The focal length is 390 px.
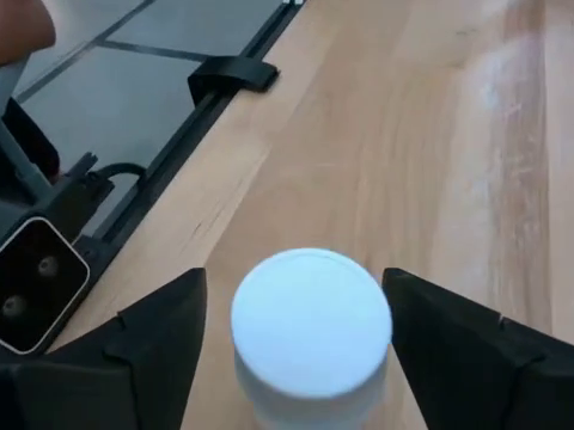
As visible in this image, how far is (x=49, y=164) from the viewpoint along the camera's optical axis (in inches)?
35.10

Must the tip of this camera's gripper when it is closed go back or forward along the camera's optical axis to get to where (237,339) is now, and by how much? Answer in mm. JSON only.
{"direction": "back", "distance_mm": 27}

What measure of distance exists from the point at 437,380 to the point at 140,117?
1.663 meters

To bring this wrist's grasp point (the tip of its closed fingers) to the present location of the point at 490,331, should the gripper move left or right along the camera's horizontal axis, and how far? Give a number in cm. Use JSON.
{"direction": "right", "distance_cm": 3.3}

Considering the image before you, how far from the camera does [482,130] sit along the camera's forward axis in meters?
0.226

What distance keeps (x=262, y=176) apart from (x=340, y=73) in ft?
0.357

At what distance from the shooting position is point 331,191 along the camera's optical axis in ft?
0.667

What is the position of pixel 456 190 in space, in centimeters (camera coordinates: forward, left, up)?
(20.0, -8.3, 1.2)

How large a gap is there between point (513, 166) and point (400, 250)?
0.270 ft

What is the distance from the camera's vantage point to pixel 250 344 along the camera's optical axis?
0.267 ft

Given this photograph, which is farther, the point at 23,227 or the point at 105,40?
the point at 105,40

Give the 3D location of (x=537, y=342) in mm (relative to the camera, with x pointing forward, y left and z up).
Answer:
(65, -40, -21)

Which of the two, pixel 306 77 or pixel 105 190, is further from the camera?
pixel 306 77

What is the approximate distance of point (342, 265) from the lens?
91 millimetres

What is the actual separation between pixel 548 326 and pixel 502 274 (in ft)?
0.081

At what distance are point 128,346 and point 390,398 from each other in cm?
11.0

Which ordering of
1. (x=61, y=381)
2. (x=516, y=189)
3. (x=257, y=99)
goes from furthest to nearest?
(x=257, y=99) > (x=516, y=189) > (x=61, y=381)

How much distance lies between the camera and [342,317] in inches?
3.30

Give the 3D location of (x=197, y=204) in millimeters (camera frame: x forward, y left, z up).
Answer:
(201, 47, 5)

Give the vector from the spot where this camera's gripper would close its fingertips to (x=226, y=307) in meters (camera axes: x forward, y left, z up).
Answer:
(0.055, 0.027, -0.021)

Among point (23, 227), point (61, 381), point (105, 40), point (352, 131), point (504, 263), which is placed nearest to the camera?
point (61, 381)

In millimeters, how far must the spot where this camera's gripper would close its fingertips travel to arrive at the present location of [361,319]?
30

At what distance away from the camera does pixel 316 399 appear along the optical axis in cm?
7.4

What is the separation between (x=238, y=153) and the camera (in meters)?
0.225

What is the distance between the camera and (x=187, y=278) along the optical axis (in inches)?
3.66

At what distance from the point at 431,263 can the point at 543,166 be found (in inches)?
3.45

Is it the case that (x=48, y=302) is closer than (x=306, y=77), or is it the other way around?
(x=48, y=302)
